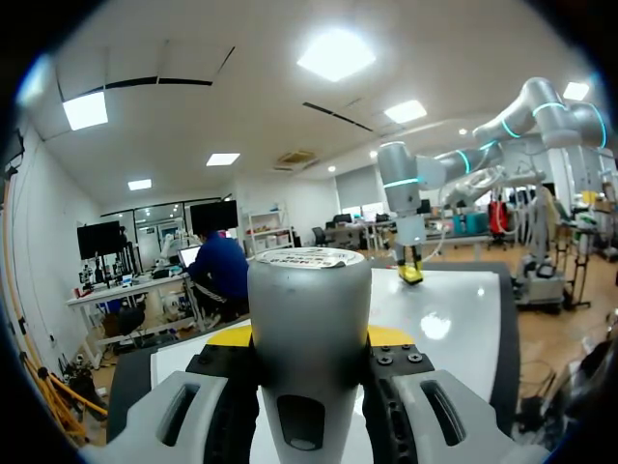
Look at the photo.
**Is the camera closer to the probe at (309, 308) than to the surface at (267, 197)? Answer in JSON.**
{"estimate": true}

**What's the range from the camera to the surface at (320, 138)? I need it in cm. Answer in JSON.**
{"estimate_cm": 363}

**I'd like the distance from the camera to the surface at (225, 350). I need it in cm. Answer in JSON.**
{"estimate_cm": 7}

